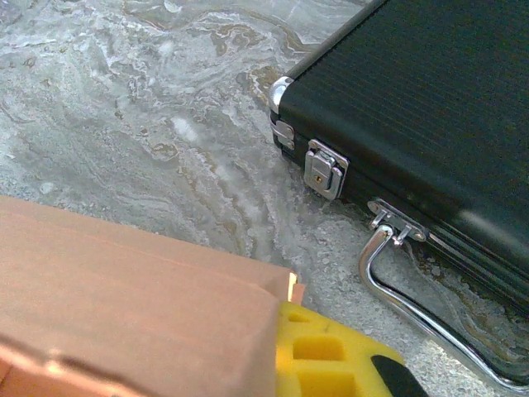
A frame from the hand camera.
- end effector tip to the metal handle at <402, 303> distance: 111 mm.
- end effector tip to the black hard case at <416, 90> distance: 149 mm.
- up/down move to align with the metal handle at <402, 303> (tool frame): 54 mm down.
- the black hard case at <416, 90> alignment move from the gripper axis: 82 mm to the right, 51 mm up.
